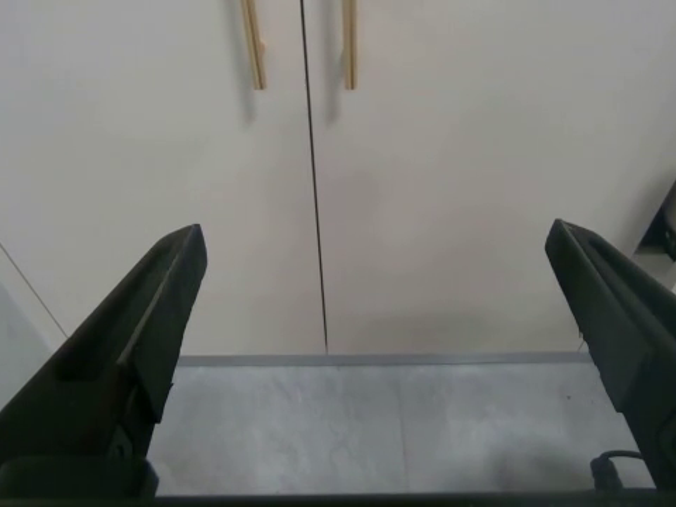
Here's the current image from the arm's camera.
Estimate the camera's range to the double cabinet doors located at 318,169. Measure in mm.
roughly 493 millimetres

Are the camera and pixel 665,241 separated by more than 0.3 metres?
yes

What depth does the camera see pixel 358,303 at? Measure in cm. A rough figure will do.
roughly 64 centimetres

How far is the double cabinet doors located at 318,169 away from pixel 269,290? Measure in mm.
roughly 204 millimetres

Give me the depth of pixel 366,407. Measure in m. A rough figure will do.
roughly 0.79 metres

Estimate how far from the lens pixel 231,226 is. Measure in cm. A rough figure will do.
roughly 55 centimetres

